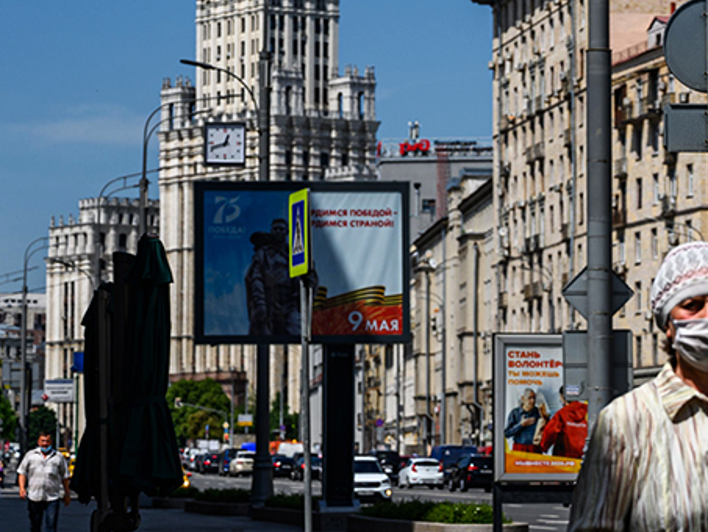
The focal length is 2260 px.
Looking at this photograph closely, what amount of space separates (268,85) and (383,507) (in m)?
15.2

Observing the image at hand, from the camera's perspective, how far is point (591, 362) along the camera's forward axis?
18.0 meters

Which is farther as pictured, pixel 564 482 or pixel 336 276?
pixel 336 276

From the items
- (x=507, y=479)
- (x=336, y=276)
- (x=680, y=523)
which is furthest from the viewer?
(x=336, y=276)

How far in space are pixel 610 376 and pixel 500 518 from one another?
1246 cm

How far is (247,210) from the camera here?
4311 cm

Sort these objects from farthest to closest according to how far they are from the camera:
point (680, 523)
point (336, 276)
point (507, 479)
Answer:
point (336, 276), point (507, 479), point (680, 523)

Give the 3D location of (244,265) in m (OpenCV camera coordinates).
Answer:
(-2.07, -0.02, 43.06)

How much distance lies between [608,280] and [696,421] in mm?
12580

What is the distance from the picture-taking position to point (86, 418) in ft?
57.5

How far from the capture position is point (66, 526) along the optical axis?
4753 cm

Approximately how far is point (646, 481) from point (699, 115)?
1124 cm

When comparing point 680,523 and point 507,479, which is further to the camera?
point 507,479

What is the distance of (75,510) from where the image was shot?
6134 centimetres

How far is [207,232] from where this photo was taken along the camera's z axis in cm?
4289

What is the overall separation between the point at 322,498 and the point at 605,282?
2749 cm

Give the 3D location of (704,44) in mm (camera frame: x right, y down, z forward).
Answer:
(2570, -1624, 16444)

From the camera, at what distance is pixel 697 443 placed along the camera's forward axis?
5505 millimetres

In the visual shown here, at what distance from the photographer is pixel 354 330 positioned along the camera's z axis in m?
42.3

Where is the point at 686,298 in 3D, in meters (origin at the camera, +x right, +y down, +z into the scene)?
(0.81, 0.08, 5.50)

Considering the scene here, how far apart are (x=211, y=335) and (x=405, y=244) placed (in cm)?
400

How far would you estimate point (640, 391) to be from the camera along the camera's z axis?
5.69m
